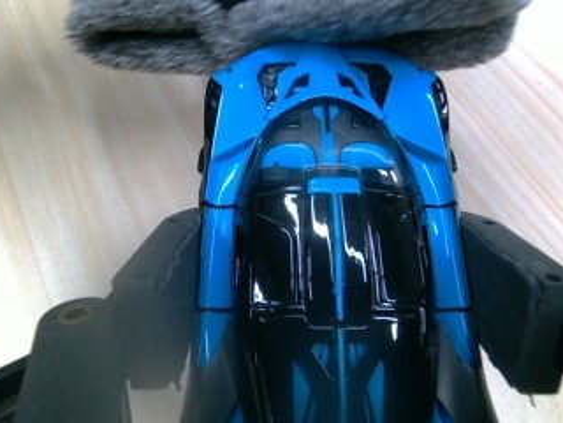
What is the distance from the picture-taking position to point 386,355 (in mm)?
73

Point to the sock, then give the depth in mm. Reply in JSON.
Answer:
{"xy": [298, 32], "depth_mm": 100}

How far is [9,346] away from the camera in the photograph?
6.04 inches

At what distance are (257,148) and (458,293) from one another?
0.174ft

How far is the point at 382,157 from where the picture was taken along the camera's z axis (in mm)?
84

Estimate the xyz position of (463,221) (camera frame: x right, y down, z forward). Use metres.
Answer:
(0.041, 0.002, 0.085)

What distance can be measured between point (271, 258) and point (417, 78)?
0.186 feet

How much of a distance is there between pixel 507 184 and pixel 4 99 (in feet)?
0.844

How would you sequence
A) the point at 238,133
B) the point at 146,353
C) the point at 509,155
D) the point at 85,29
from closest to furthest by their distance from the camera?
the point at 146,353 → the point at 238,133 → the point at 85,29 → the point at 509,155

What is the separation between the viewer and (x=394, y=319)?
7.5cm

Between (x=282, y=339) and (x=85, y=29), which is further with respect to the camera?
(x=85, y=29)

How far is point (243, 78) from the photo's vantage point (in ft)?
0.308

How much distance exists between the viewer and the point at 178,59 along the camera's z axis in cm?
12.7

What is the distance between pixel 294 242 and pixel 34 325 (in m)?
0.135

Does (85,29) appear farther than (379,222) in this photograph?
Yes

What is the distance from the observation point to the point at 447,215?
0.268ft

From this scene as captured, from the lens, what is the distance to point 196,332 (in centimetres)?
7.8

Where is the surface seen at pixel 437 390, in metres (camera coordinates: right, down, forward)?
(0.030, 0.034, 0.072)
